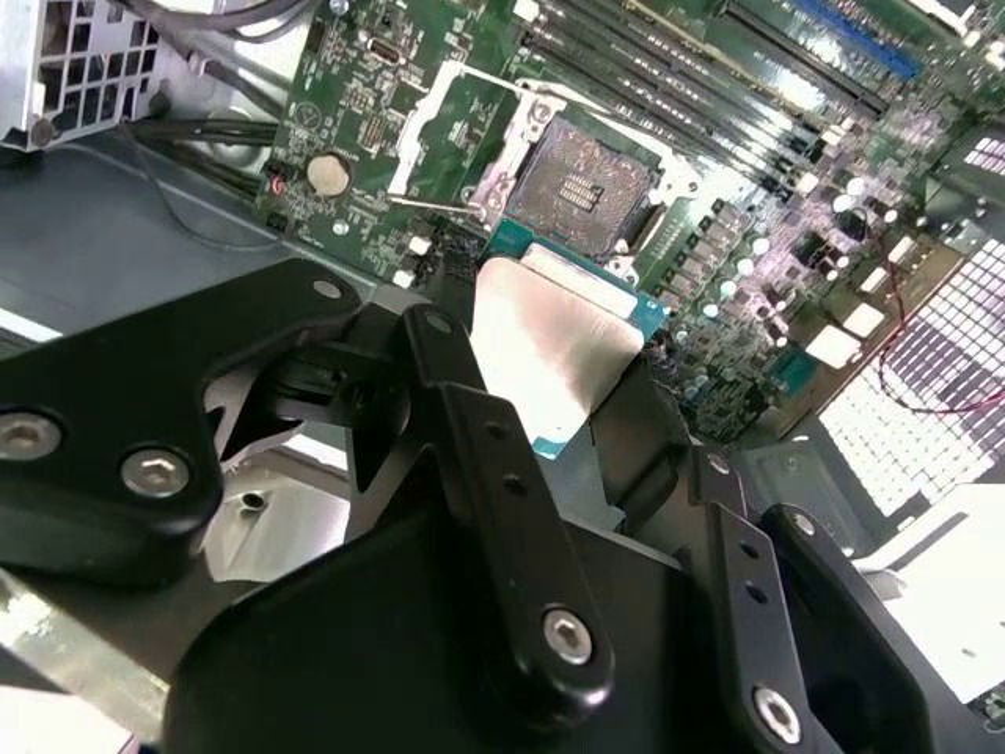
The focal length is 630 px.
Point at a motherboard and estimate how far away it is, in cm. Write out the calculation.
Pixel: (724, 161)
Edges: (266, 221), (927, 221)
Span in pixels = 927 - 266 = 661 px
Actual span: about 32.7 cm
Depth = focal length * actual span / span in pixels = 630 * 32.7 / 661 = 31.2 cm
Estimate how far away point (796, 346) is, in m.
0.344
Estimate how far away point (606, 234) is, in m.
0.317
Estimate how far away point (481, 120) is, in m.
0.293
